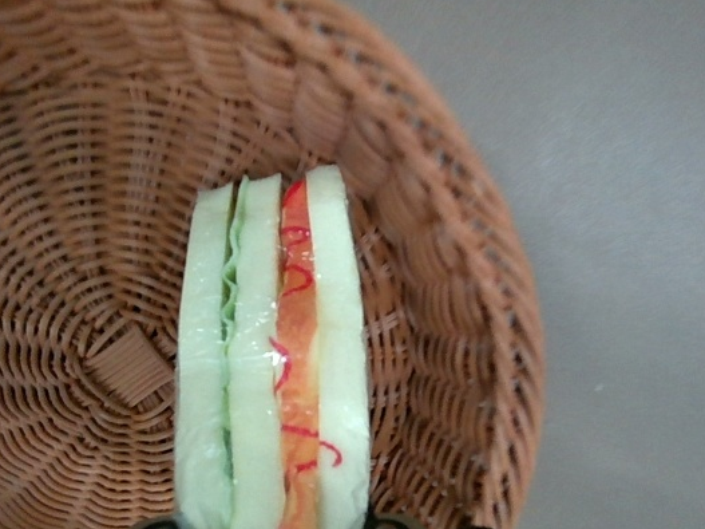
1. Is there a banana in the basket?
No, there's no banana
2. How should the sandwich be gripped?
Gently, without squashing it
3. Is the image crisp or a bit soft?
A bit soft and grainy
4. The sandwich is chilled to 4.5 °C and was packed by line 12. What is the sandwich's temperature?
4.5 °C
5. In this picture, how far from the camera is the reddish-brown wicker basket at (55, 157) in millimetres? A rough figure will do.
I'd say 187 millimetres.
